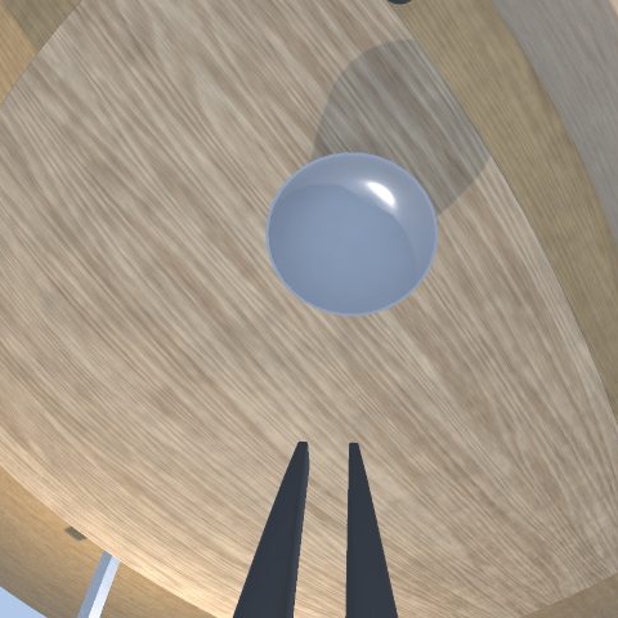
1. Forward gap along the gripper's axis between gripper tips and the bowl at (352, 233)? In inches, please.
About 13.4 inches.
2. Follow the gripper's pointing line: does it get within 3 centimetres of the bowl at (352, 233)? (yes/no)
Yes.
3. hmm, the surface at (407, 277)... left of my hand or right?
Right.
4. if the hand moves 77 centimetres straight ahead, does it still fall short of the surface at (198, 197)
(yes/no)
No.
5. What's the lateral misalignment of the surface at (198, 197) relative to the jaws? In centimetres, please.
Left 16.5 centimetres.
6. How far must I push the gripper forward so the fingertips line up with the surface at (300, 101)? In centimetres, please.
About 34.1 centimetres.
